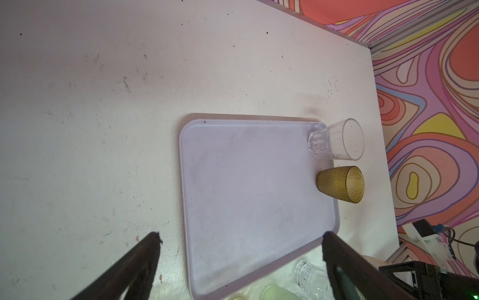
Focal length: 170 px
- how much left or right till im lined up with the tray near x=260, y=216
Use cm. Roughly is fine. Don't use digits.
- four centimetres to the right
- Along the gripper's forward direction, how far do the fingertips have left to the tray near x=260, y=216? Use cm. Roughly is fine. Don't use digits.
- seventeen centimetres
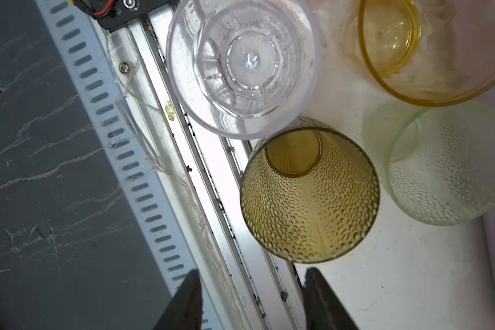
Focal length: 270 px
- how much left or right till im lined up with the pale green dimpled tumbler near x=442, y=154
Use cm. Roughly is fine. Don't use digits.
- fifteen centimetres to the right
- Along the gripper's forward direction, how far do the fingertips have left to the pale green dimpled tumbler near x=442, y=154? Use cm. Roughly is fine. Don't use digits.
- eleven centimetres
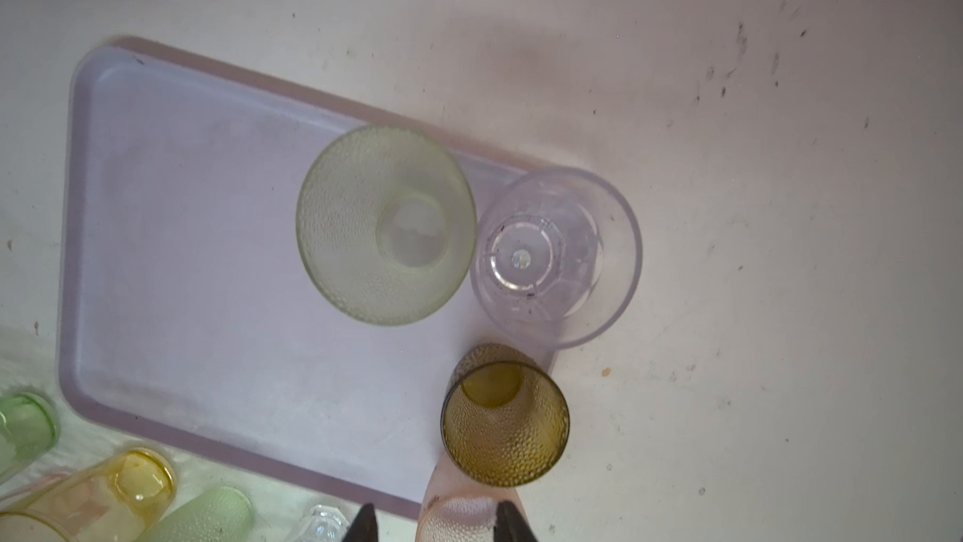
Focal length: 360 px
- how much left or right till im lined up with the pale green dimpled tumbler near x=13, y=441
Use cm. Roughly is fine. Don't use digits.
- thirty-four centimetres to the left
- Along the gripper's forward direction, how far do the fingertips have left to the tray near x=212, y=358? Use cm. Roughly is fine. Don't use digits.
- nineteen centimetres
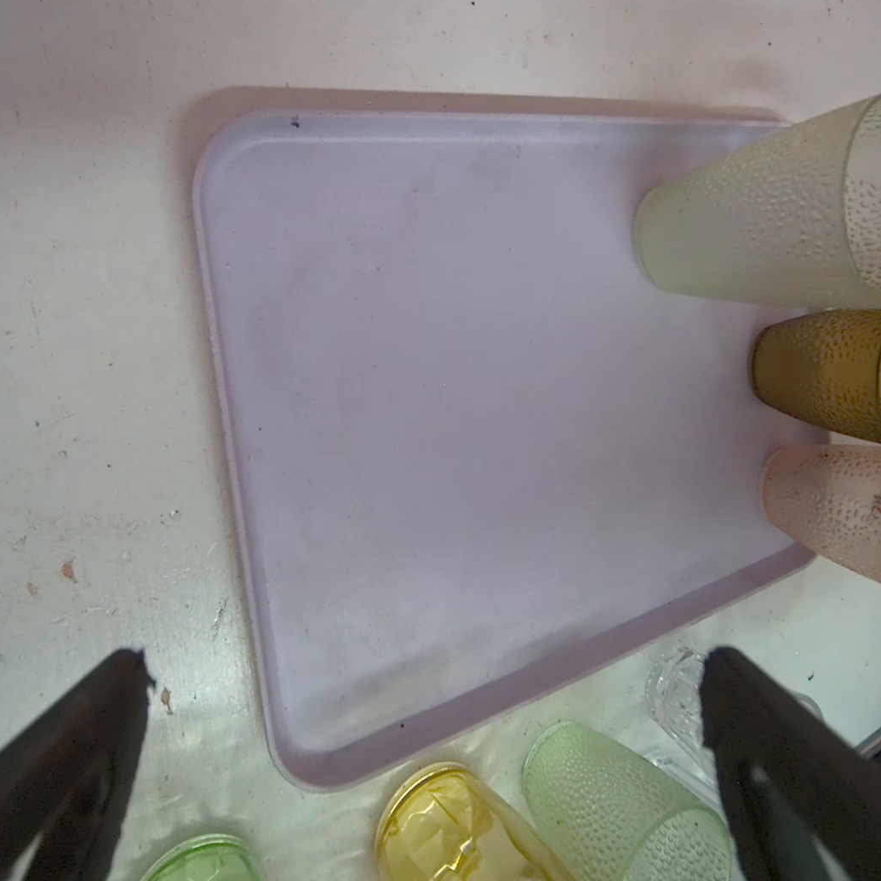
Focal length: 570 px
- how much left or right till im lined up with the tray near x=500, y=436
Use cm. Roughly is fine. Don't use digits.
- four centimetres to the right
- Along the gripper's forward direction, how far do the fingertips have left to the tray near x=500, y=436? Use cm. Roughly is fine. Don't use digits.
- eighteen centimetres
